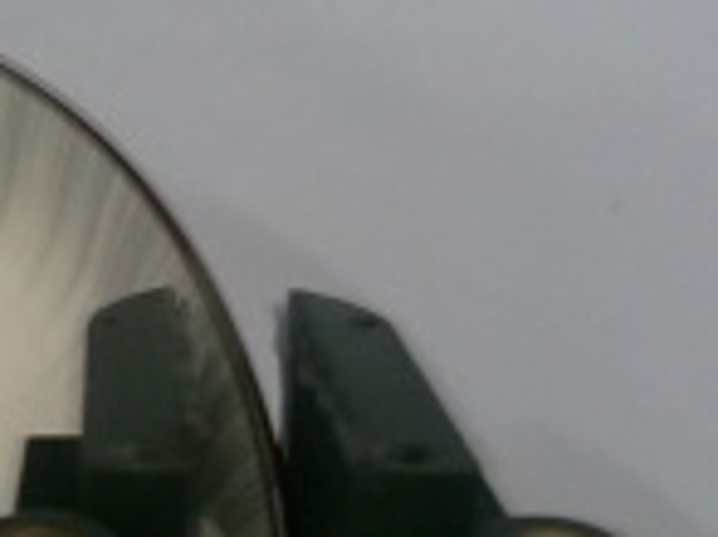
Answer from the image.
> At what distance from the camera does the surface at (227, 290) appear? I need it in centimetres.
16.6
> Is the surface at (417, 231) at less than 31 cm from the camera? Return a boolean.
true
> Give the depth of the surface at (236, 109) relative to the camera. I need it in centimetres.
18.9
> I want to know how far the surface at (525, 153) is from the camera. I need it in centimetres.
18.4
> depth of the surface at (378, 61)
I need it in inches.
7.7
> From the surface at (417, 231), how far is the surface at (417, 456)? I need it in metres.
0.097
